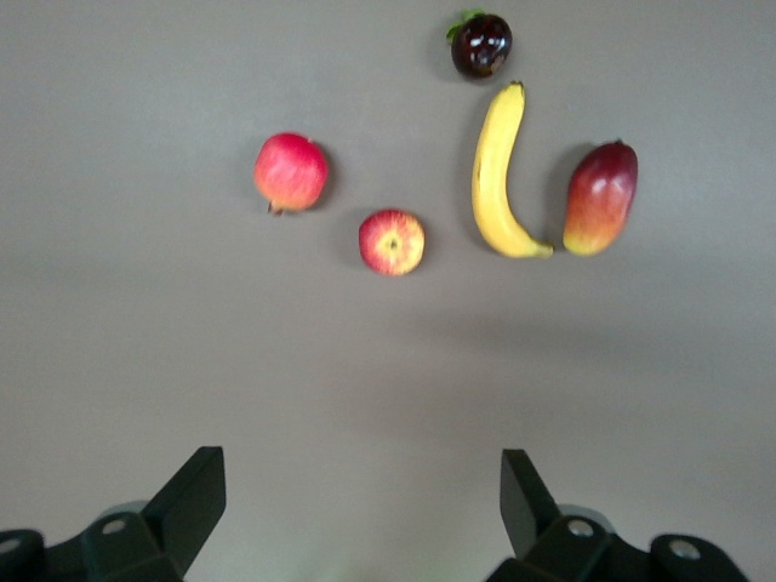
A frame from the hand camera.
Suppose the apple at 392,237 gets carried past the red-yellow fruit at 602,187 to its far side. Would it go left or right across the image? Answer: Right.
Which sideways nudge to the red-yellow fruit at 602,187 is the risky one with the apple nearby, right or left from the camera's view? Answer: Left.
